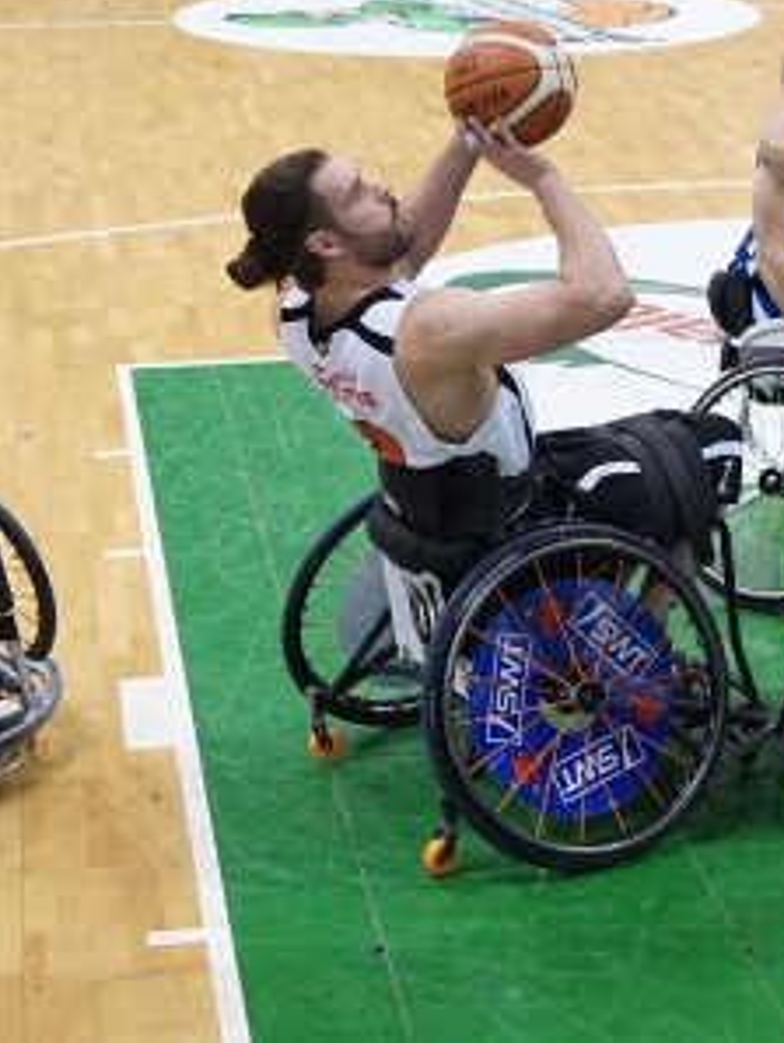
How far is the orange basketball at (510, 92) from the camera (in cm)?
523.4
